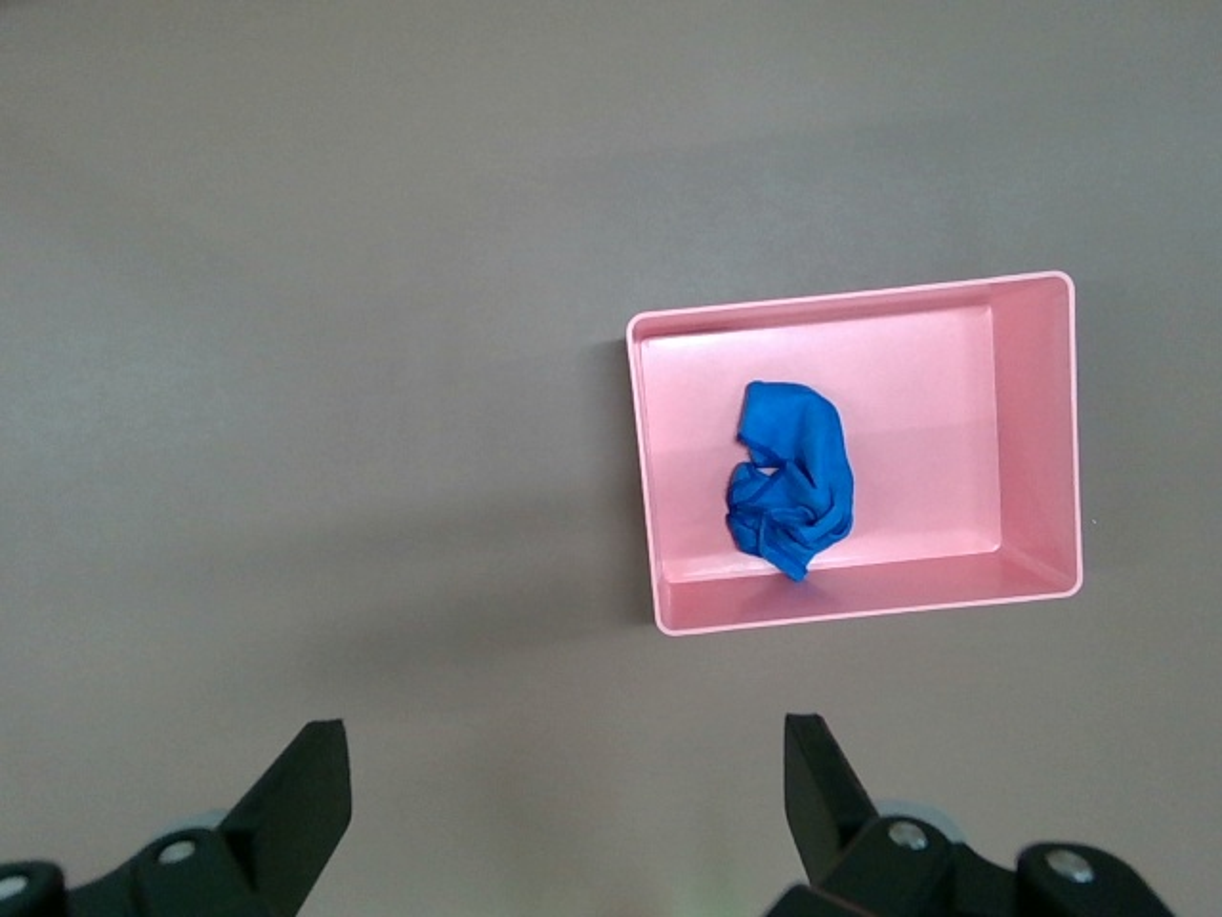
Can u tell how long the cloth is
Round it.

6 in

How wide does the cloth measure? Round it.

4 in

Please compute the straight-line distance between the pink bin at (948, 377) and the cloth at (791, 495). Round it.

7 in

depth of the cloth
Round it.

25 in

